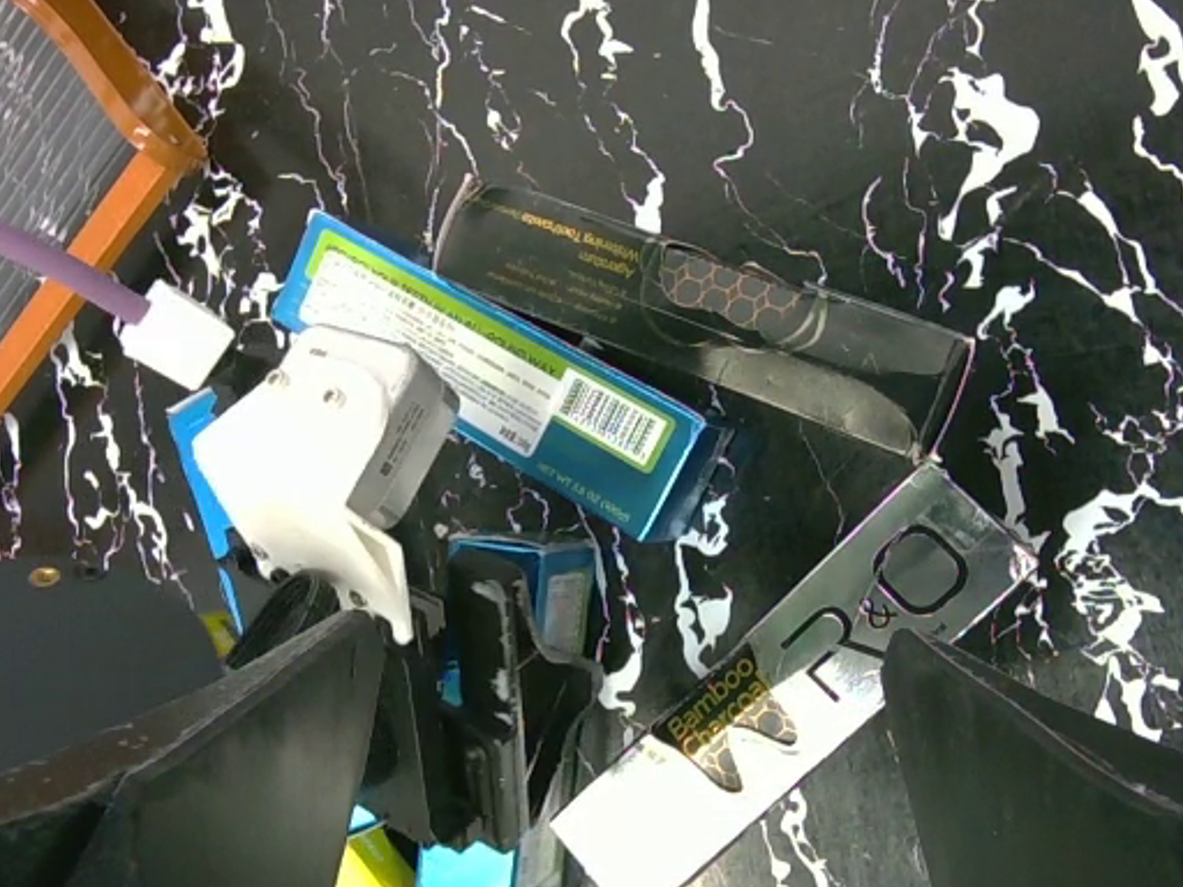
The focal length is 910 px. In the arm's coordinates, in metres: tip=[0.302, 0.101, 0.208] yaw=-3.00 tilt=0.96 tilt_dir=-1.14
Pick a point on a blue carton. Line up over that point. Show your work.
Blue carton: pixel (601, 437)
Where the gripper would land: (807, 607)
Offset right in the image ≈ -0.070 m
Offset up in the image ≈ 0.059 m
Image right, in the arm's axes = (cos(yaw), sin(yaw)) = (cos(-3.00), sin(-3.00)) = (-0.990, -0.141)
Image up, in the arm's axes = (-sin(yaw), cos(yaw)) = (0.141, -0.990)
Move = offset right × image right + offset up × image up = -0.070 × (-0.990, -0.141) + 0.059 × (0.141, -0.990) = (0.078, -0.049) m
New position = tip + move = (0.302, 0.101) + (0.078, -0.049) = (0.380, 0.052) m
Distance to move = √(0.078² + (-0.049)²) = 0.092 m
Lined up before moving (within 0.02 m)? 0.092 ≥ 0.02, so no
